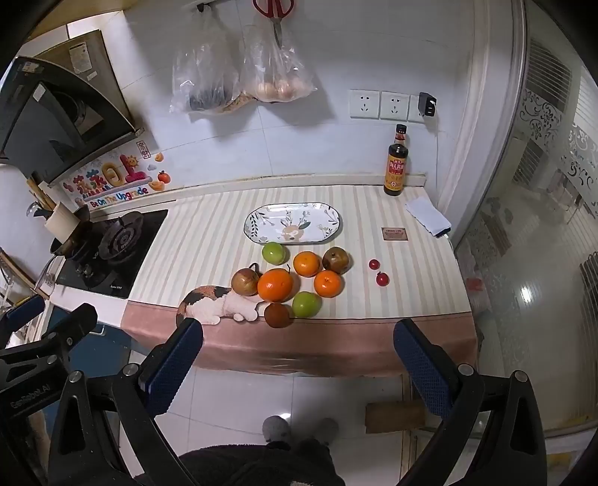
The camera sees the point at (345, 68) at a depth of 18 inches.
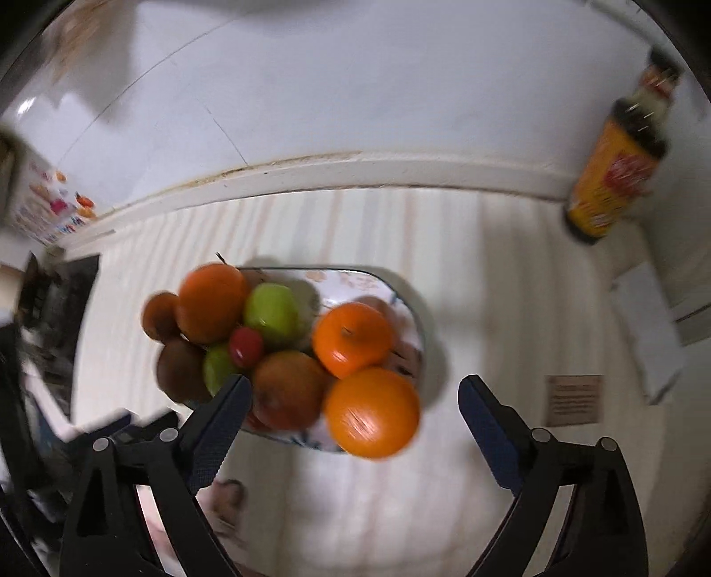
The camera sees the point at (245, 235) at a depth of 13 inches.
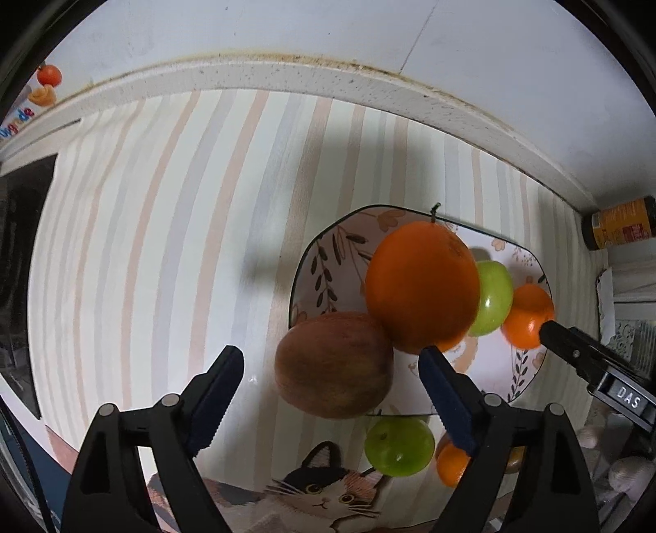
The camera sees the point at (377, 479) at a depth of 7 inches.
